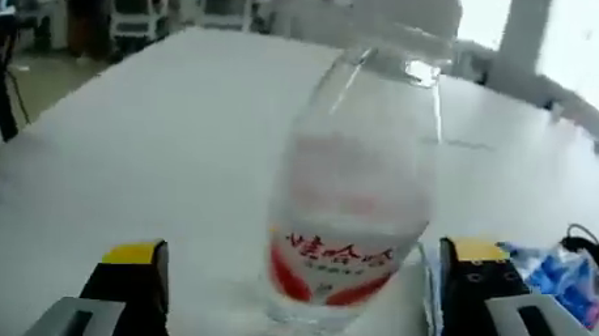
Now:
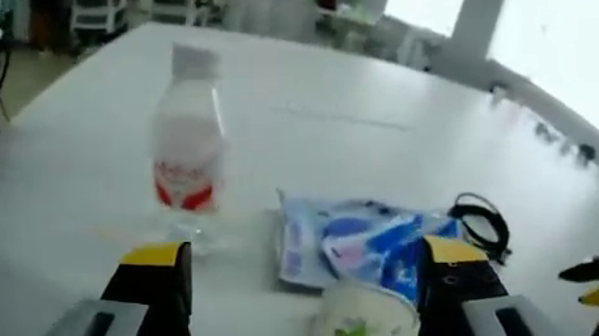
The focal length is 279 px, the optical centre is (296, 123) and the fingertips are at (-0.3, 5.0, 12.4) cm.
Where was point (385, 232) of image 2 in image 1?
[528, 275]
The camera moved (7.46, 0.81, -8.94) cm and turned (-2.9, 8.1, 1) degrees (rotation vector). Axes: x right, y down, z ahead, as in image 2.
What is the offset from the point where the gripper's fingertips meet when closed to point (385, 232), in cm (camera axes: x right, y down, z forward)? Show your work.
In image 1: (528, 275)
Lens distortion: too large to triangulate
Estimated depth ≈ 25.8 cm
Right of the camera ≈ 9.0 cm
Down from the camera ≈ 11.0 cm
Offset = (right, down, depth) - fingertips = (9.0, 11.0, 25.8) - (-0.3, 5.0, 12.4) = (9.3, 6.0, 13.4) cm
Between the fingers? no
